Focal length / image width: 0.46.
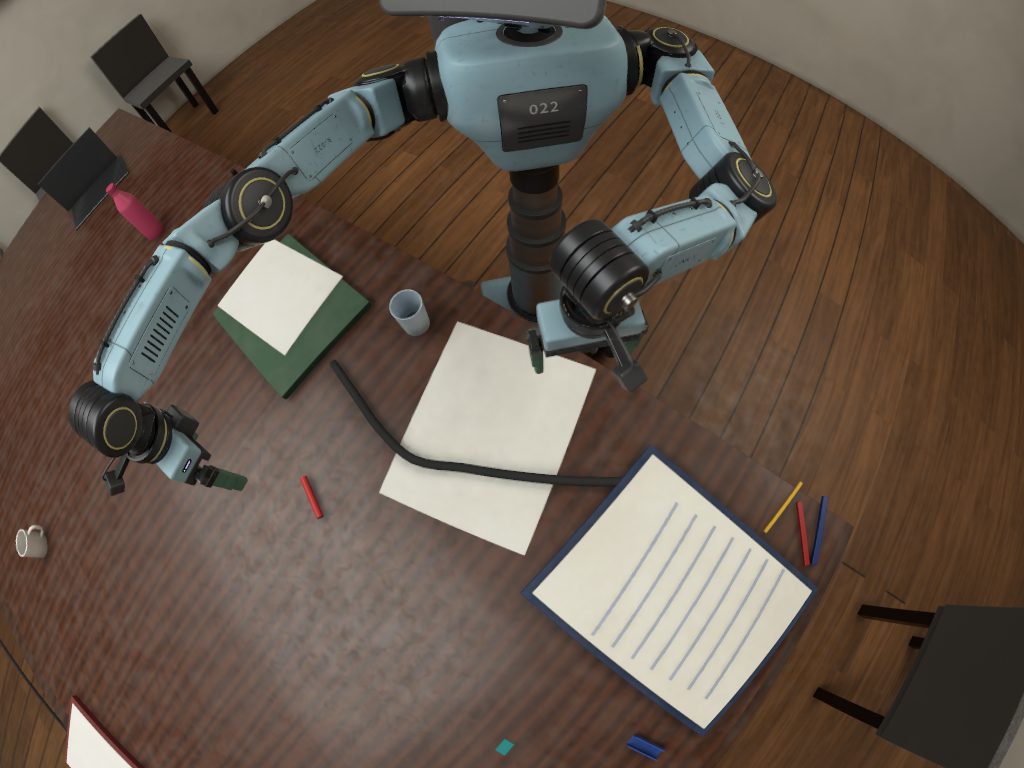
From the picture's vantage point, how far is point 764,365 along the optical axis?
168.3cm

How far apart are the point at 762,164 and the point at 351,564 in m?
2.464

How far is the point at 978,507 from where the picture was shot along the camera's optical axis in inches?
54.42

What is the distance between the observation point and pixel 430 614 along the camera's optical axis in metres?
0.791

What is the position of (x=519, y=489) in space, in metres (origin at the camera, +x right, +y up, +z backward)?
(0.014, -0.193, -0.854)

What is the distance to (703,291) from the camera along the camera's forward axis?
1800 mm

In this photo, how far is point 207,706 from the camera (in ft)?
2.395

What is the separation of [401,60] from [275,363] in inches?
99.20

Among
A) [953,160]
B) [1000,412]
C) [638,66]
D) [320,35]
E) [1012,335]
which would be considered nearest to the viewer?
[638,66]

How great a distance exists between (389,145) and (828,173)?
7.712ft

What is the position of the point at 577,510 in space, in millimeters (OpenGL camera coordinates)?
(119, -230, -836)

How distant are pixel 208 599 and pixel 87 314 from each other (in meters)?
1.042

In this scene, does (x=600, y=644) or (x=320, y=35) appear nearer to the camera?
(x=600, y=644)

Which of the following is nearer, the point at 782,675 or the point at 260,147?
the point at 782,675

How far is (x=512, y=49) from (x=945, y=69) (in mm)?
2978

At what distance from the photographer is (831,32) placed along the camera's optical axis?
1.839 meters

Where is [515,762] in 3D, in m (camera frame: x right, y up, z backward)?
(0.006, -0.702, -0.686)

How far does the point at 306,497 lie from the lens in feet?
2.871

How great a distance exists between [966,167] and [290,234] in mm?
3735

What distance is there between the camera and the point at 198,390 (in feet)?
3.186

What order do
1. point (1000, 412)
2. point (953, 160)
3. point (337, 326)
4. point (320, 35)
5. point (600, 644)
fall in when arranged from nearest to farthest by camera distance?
point (600, 644) → point (337, 326) → point (1000, 412) → point (953, 160) → point (320, 35)

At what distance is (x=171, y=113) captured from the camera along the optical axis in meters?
2.619
